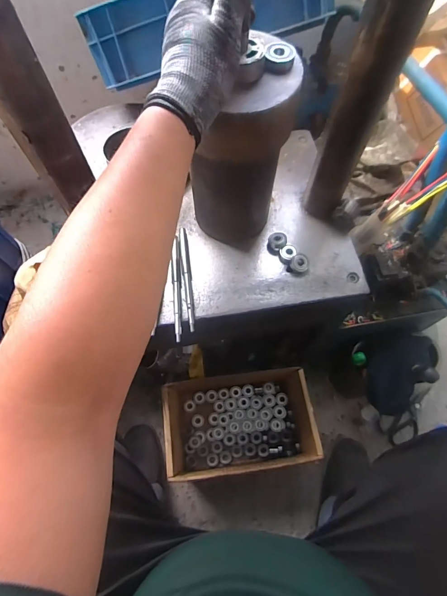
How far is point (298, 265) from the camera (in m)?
0.540
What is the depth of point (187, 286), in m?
0.537
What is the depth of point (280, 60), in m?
0.366
